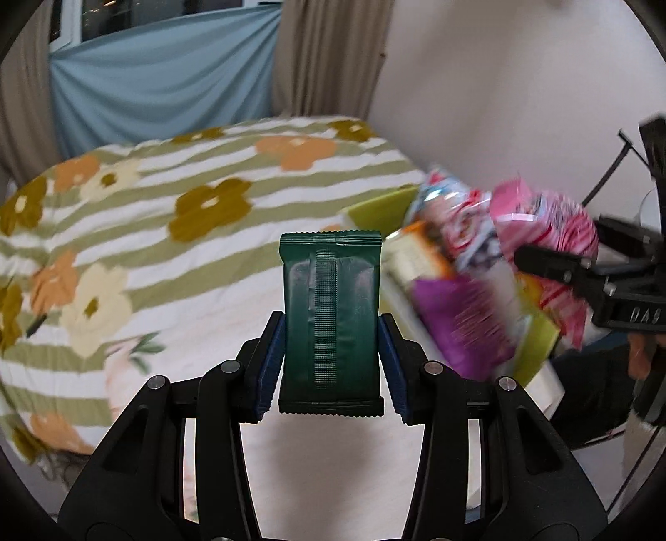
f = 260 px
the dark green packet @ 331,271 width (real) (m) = 0.04
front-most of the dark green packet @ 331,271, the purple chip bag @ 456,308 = dark green packet
